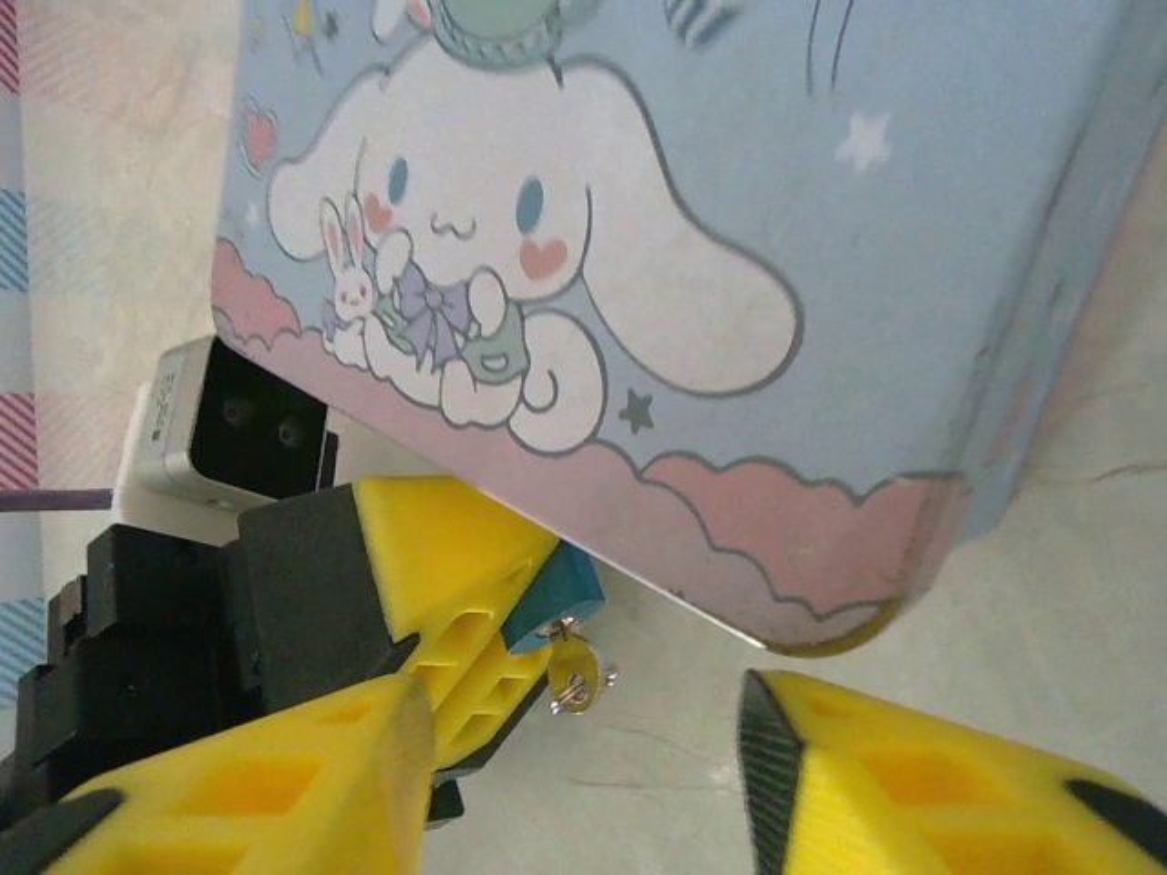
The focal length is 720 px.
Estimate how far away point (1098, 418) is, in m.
0.124
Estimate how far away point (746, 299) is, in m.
0.085
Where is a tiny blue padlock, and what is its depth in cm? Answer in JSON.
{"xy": [566, 591], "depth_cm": 13.7}
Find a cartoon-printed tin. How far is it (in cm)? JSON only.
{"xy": [719, 281], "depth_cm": 8.8}
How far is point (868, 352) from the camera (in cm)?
7.7
